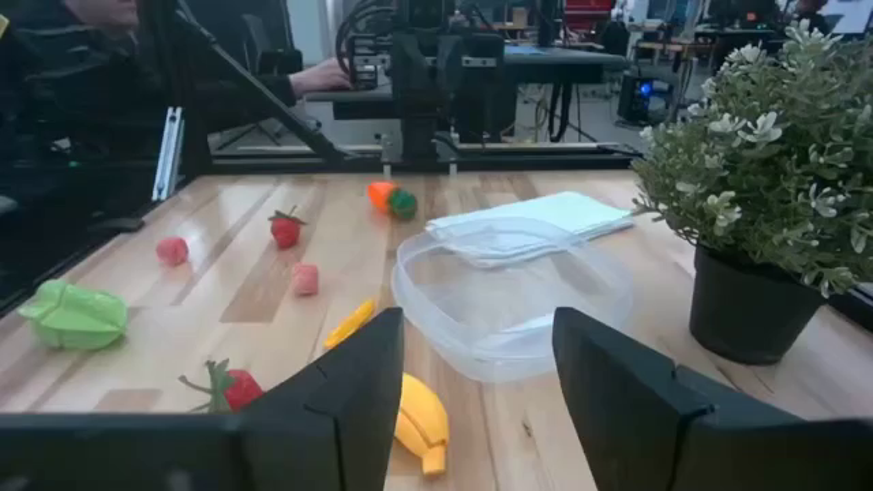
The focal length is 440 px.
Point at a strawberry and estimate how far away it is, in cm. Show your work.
Location: (287, 224)
Edge pixels: (280, 212), (295, 242)
Apparent size = √((295 − 280)² + (242 − 212)²) = 34 px
Actual size ≈ 3.8 cm
Depth = focal length × actual size / apparent size = 440 × 3.8 / 34 = 49.2 cm
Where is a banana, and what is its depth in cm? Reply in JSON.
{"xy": [423, 418], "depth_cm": 24.8}
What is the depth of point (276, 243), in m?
0.50
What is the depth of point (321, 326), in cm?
36.2
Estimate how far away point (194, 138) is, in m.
0.69
